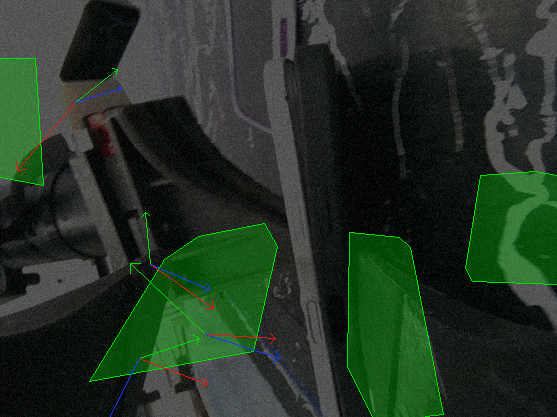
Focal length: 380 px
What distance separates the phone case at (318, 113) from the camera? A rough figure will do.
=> ~13cm
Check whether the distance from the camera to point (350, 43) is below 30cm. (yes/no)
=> yes
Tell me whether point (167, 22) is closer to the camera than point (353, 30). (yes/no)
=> no
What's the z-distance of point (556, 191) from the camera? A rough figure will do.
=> ~10cm
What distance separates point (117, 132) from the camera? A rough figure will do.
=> ~17cm
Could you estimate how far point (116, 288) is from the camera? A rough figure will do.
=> ~10cm
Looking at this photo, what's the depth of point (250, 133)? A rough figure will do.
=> ~29cm
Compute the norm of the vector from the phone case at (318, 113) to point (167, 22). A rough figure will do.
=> ~39cm
